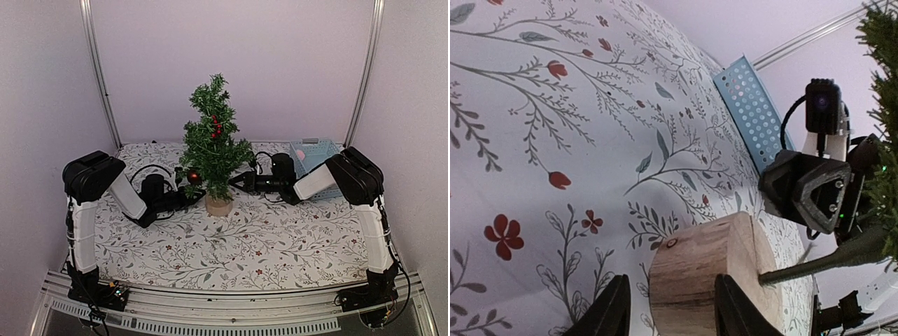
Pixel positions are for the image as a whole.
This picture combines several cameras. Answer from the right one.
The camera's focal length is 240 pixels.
Is the point at (x=821, y=121) farther from the camera than the point at (x=507, y=138)? Answer yes or no. -> Yes.
So how far away from us is the thin trunk at (x=821, y=264) in this picture? Use m. Just the number. -> 0.106
I'm wondering how far the point at (x=525, y=15) is from the thin trunk at (x=821, y=264). Use m. Just the number. -> 0.242
